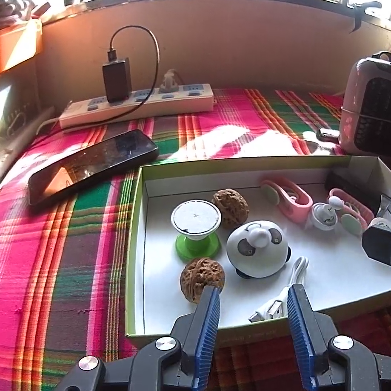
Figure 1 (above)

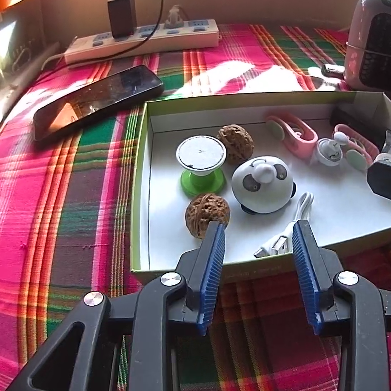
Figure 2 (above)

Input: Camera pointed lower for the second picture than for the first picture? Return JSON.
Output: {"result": "yes"}
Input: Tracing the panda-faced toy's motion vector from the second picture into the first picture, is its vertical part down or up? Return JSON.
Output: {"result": "down"}
